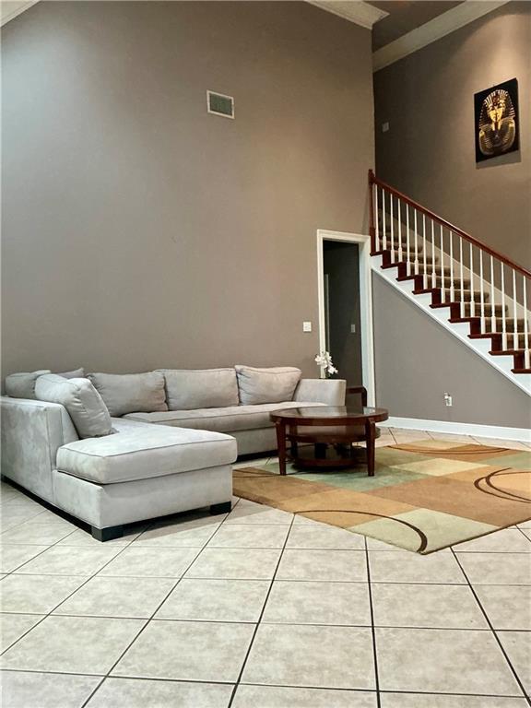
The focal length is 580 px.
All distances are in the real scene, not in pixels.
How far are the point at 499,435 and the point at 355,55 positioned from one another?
5.12 m

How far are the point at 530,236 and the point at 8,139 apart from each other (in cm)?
570

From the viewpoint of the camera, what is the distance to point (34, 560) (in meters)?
2.76

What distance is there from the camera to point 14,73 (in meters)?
4.87

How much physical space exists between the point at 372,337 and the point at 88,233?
386 centimetres

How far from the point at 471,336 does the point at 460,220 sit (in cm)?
222

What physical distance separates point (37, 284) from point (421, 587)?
3965mm

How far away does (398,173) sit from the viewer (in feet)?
28.4

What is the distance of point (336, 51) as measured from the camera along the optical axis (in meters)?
7.34

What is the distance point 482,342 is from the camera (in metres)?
6.19

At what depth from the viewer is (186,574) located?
98.7 inches

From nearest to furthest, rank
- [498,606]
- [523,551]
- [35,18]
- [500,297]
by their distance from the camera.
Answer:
[498,606] < [523,551] < [35,18] < [500,297]

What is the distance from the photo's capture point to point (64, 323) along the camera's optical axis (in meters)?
5.07

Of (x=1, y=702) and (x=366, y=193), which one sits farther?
(x=366, y=193)

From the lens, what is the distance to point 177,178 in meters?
5.87

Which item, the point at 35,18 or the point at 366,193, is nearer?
the point at 35,18

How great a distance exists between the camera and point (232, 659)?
5.87 feet

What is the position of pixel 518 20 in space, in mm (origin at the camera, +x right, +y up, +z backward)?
(3017, 3973, -6953)

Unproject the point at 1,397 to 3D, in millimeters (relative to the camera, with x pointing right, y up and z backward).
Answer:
(-2013, -334, -4445)

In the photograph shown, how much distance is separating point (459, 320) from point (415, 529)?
12.8 feet

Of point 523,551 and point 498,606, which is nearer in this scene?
point 498,606

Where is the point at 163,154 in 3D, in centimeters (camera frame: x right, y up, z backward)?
(-101, 198, -579)

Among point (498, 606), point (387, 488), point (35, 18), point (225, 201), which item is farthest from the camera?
point (225, 201)
